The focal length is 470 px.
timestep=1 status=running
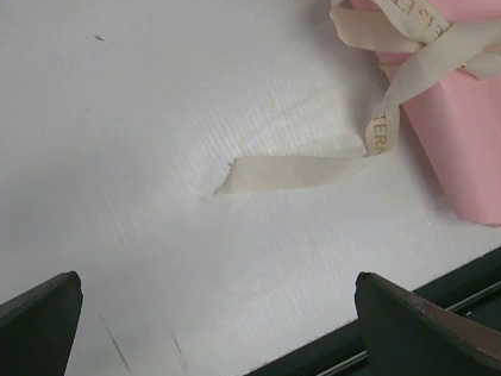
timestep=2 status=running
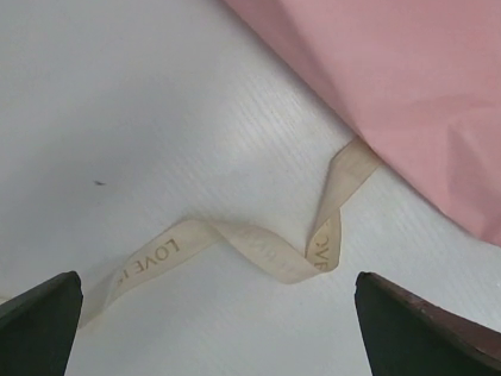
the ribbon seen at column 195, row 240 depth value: 0.31 m
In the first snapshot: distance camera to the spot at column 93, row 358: 0.32 m
